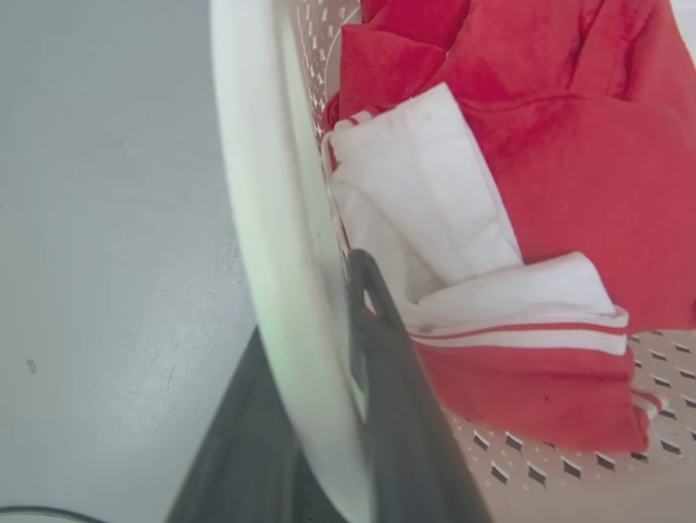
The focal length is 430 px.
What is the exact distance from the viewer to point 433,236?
16.3 cm

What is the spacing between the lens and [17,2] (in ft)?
1.169

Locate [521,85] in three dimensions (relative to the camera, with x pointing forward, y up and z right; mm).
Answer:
(168, 70, 69)

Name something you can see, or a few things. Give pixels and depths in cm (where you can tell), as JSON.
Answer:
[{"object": "white garment", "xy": [430, 189], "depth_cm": 15.8}, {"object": "red garment", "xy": [572, 154]}]

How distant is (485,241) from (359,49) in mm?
98

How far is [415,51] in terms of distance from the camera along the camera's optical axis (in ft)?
0.595

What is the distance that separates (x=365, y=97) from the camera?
18.5 centimetres

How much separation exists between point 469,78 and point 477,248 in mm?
67

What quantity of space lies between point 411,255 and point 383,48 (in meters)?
0.091

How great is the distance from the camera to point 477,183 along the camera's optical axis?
6.09 inches

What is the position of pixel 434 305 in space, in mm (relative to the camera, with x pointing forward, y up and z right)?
(162, -16, 32)

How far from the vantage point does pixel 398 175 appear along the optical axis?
0.159m

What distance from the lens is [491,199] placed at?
0.156 m

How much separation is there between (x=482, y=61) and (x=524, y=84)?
2.0 cm

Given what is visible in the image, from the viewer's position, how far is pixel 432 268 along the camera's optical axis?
0.551ft
